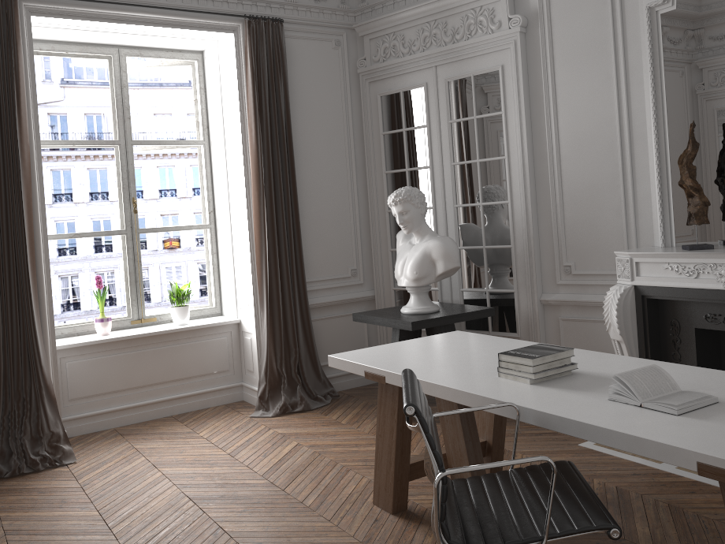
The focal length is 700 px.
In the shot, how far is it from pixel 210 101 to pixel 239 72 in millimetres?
598

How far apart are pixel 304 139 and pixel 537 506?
4.19m

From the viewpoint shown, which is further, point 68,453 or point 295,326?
point 295,326

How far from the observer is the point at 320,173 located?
19.4ft

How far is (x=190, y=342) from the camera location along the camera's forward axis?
5.71 m

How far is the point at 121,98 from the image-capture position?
5.64 meters

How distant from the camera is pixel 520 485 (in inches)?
93.4

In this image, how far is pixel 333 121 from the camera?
5.96 m

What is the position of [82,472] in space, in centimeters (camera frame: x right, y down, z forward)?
(-175, 125, 444)

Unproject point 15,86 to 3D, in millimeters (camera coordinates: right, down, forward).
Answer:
(-2302, -1230, 4546)

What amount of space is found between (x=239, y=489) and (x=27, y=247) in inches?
84.5

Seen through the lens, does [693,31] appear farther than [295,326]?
No

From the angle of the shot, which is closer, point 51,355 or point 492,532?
point 492,532

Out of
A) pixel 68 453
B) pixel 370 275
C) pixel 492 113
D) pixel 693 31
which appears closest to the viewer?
pixel 693 31

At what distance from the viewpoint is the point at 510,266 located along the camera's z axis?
523 cm

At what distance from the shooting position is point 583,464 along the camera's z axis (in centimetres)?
397

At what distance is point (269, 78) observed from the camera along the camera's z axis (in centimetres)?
553

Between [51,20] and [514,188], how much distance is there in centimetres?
356

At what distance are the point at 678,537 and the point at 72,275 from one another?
710 centimetres

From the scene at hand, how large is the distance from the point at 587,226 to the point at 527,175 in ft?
1.84

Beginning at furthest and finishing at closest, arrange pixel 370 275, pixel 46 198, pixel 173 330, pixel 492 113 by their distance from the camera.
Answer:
pixel 46 198 > pixel 370 275 > pixel 173 330 > pixel 492 113

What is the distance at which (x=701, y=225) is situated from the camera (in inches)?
166

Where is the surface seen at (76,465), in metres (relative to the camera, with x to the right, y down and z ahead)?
(-1.84, 1.24, 4.58)
